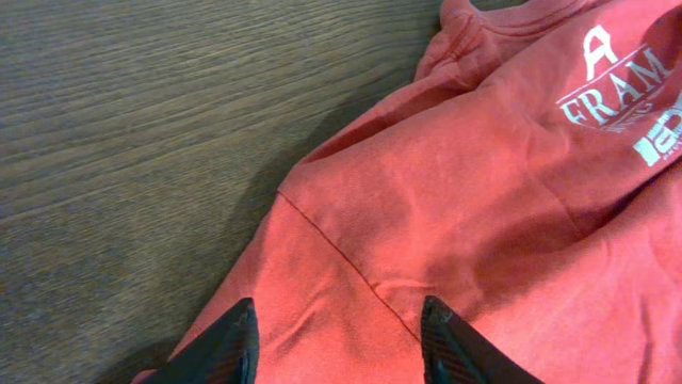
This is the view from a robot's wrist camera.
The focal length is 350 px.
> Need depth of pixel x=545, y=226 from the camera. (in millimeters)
It's 176 millimeters away.
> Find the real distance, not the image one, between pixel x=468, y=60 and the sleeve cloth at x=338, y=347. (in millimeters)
161 millimeters
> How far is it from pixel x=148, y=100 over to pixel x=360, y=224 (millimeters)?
~116 millimeters
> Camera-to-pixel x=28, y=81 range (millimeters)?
153 millimeters from the camera.
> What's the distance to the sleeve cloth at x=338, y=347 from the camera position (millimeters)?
Maybe 137 millimeters.
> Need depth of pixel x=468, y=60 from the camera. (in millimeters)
Its depth is about 190 millimeters.
